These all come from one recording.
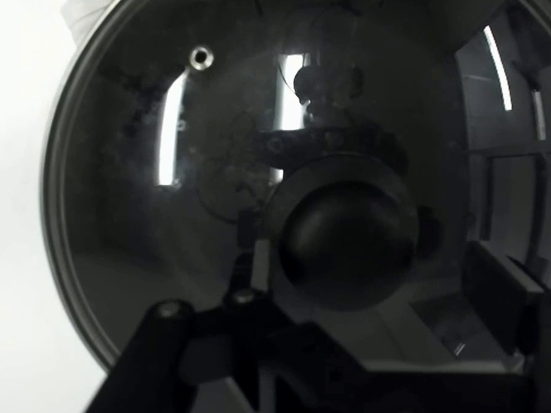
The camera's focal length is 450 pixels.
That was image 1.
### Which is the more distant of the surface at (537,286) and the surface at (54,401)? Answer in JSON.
{"value": "surface at (54,401)"}

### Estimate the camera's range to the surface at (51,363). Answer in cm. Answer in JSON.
{"value_cm": 34.5}

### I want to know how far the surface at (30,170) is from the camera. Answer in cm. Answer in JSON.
{"value_cm": 31.4}

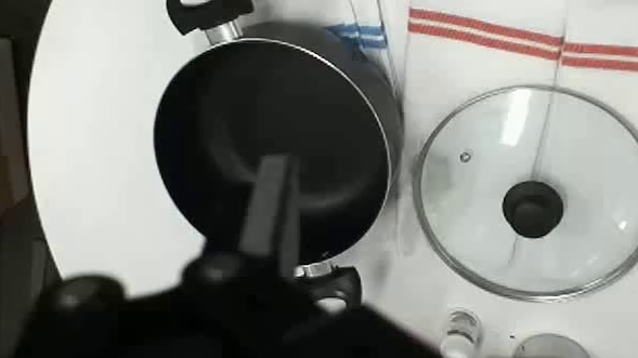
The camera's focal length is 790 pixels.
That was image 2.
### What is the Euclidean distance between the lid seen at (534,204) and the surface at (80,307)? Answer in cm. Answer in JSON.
{"value_cm": 71.6}

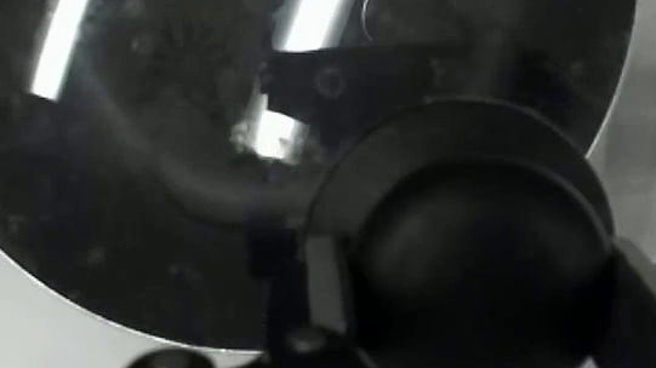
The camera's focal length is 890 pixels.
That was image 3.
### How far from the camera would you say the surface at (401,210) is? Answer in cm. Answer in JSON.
{"value_cm": 15.0}

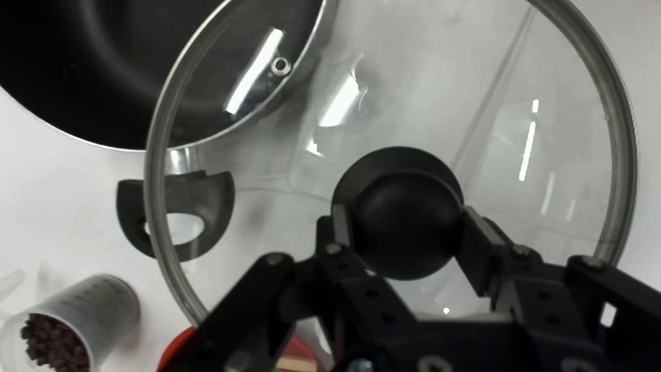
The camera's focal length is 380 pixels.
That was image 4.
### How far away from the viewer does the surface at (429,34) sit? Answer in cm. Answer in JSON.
{"value_cm": 30.8}

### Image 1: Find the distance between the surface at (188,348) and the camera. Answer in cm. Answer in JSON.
{"value_cm": 10.4}

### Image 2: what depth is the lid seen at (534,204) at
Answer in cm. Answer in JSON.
{"value_cm": 78.0}

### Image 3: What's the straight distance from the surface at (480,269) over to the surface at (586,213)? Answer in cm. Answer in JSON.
{"value_cm": 2.1}

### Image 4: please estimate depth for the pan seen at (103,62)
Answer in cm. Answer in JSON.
{"value_cm": 32.9}

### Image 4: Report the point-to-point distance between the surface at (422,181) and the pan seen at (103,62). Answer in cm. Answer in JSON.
{"value_cm": 31.2}

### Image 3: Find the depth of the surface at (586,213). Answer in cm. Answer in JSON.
{"value_cm": 15.3}

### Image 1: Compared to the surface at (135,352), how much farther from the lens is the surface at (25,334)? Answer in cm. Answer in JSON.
{"value_cm": 24.3}

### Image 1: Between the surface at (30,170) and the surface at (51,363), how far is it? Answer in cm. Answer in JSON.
{"value_cm": 14.8}

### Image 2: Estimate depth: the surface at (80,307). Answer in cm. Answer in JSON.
{"value_cm": 10.7}

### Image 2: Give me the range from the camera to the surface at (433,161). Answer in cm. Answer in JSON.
{"value_cm": 84.8}

